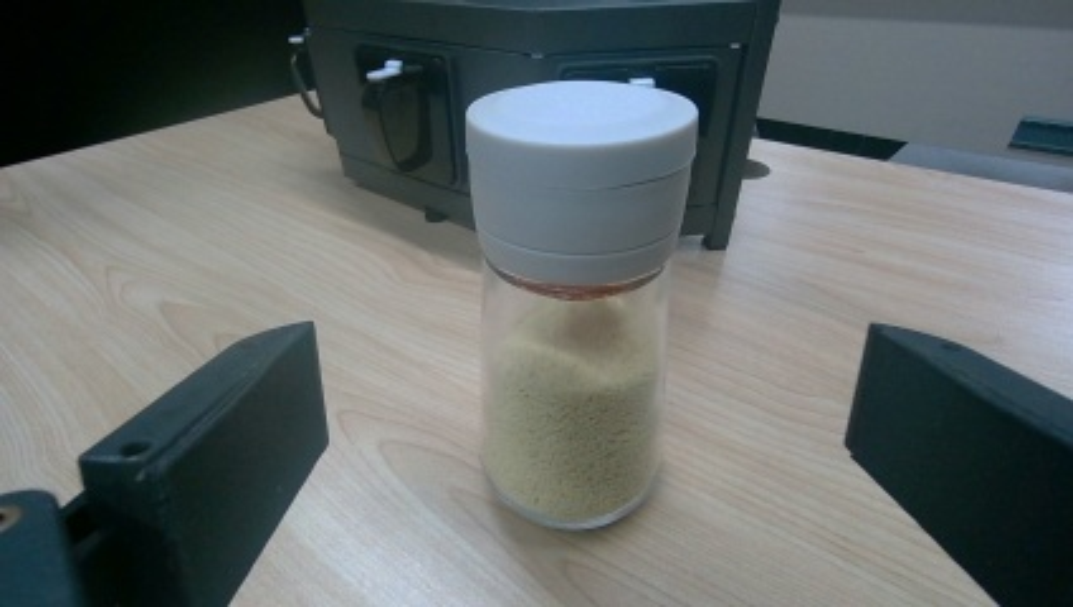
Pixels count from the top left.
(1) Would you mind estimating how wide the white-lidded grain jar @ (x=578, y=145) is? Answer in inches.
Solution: ~2.3 in
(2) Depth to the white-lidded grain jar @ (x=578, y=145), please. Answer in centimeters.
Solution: ~13.5 cm
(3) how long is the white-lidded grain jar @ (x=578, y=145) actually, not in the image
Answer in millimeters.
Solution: ~160 mm
